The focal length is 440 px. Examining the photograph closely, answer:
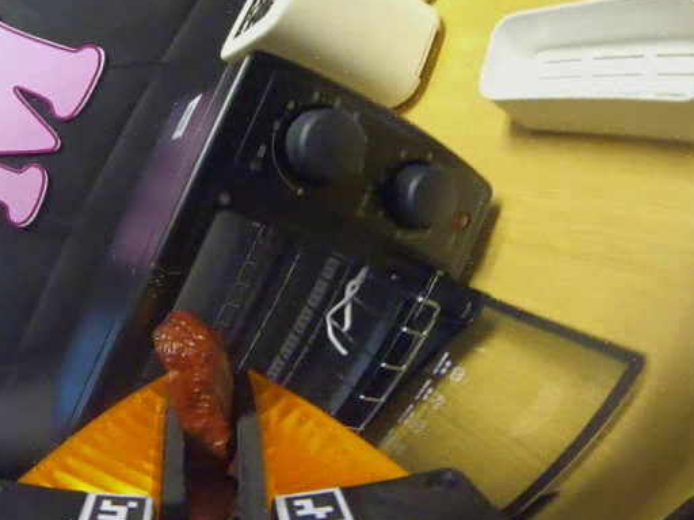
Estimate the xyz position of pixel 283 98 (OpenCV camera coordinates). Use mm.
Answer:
(-24, -77, 173)

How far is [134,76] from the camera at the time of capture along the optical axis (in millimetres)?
625

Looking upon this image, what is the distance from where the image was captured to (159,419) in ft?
0.357

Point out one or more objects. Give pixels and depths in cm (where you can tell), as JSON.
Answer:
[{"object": "wire rack", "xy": [368, 321]}, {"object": "black toaster oven", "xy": [271, 214], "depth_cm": 18.6}, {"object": "light wooden table", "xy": [625, 232]}, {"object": "white slotted tray", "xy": [613, 62]}, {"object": "white box-shaped appliance", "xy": [332, 20], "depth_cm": 30.4}]

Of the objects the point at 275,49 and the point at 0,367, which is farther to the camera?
the point at 0,367

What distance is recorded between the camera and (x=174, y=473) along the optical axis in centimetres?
8.3

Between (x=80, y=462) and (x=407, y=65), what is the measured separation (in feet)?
1.240

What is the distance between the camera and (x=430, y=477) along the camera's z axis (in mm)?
83

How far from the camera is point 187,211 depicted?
0.169m

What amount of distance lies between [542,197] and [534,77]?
0.083 meters

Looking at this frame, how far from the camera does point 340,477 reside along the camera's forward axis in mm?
91

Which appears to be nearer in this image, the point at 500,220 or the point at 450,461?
the point at 450,461

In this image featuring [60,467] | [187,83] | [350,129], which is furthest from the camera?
[187,83]

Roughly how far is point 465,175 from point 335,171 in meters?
0.088

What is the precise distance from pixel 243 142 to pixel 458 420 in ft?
0.681

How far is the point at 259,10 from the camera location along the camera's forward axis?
0.361 m

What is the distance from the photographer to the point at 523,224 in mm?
255

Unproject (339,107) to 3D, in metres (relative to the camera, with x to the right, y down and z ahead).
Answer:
(-0.001, -0.075, 0.184)
